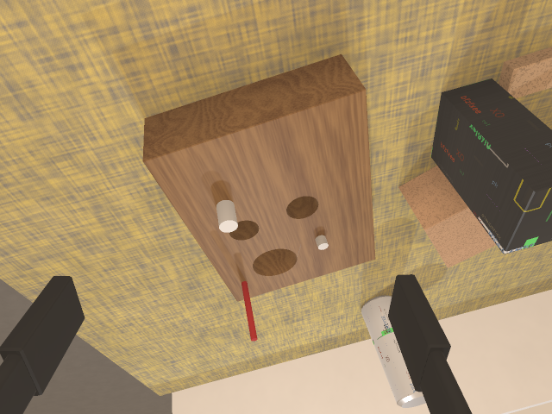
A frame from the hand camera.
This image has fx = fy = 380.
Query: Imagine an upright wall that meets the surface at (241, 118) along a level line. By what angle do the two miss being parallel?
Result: roughly 0 deg
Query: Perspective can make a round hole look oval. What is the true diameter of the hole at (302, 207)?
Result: roughly 2.6 cm
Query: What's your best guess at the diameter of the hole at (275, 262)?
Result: roughly 4.1 cm
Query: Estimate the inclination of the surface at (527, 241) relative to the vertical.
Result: roughly 90 deg
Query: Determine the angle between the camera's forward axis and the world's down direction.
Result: roughly 48 deg
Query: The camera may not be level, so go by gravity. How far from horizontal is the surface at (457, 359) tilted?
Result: roughly 90 deg
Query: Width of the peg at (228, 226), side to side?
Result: roughly 1.3 cm
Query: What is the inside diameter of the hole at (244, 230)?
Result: roughly 2.4 cm
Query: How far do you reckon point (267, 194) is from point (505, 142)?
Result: roughly 16.4 cm
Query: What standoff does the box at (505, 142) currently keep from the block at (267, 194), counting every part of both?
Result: roughly 7.3 cm
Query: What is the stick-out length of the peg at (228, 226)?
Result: roughly 1.9 cm
